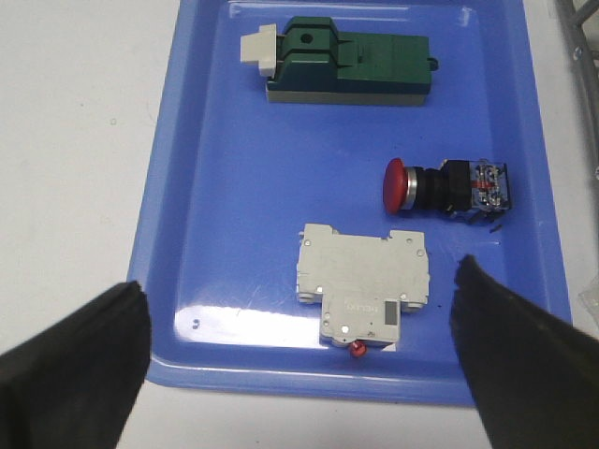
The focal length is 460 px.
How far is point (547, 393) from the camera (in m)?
0.07
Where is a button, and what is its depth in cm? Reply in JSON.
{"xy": [448, 185], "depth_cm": 29.7}
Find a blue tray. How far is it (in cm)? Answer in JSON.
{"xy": [235, 159], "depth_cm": 33.8}
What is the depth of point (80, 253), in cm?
31.7
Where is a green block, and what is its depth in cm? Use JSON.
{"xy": [346, 64], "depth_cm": 33.0}
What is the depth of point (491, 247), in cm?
31.2
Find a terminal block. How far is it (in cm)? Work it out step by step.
Pixel: (364, 282)
Endpoints: (296, 282), (428, 292)
Apparent size = sqrt((428 - 296)**2 + (292 - 282)**2) = 132 px
Actual size ~ 7.6 cm
Distance = focal length * actual size / apparent size = 460 * 7.6 / 132 = 26.5 cm
